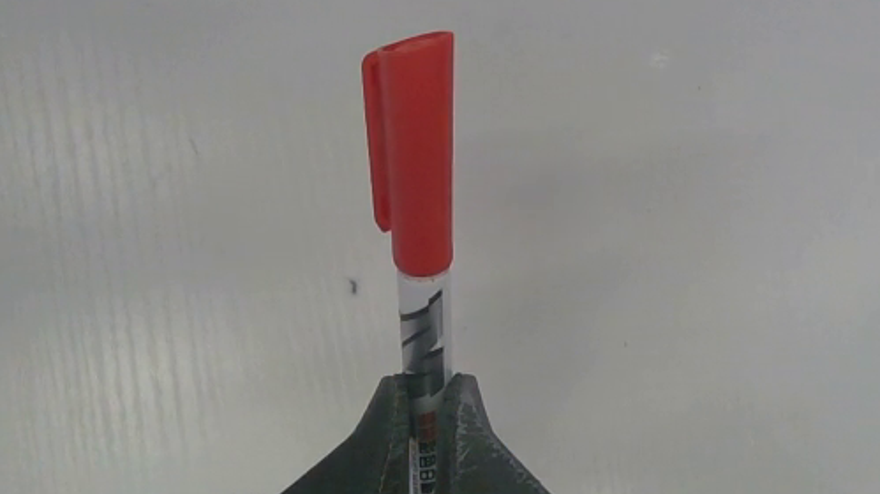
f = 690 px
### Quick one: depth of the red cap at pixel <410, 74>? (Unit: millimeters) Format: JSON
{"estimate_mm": 104}

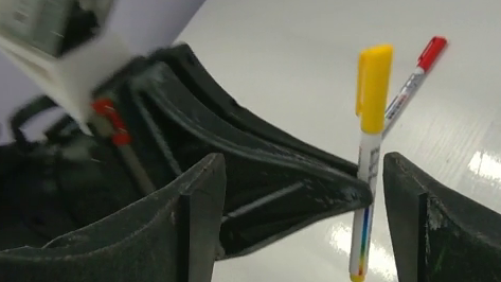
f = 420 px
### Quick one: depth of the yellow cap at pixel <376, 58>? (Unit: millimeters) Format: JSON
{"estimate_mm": 178}

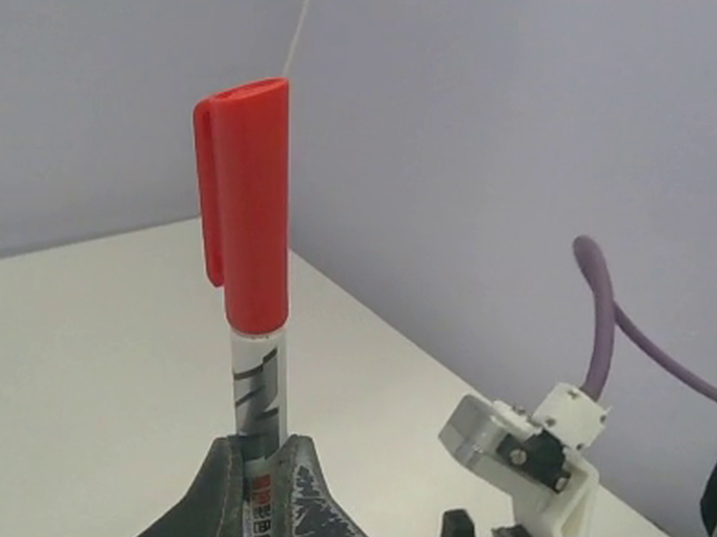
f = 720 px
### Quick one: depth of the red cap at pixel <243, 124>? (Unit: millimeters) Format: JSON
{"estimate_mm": 107}

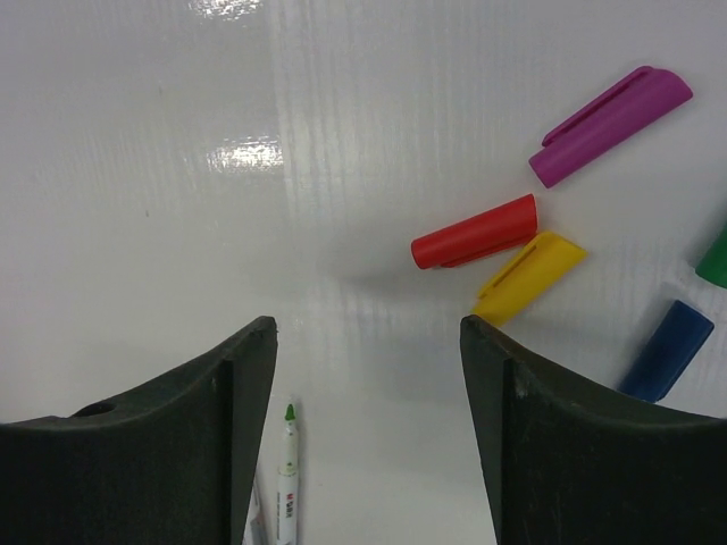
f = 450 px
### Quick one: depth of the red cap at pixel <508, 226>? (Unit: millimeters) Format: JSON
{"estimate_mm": 138}

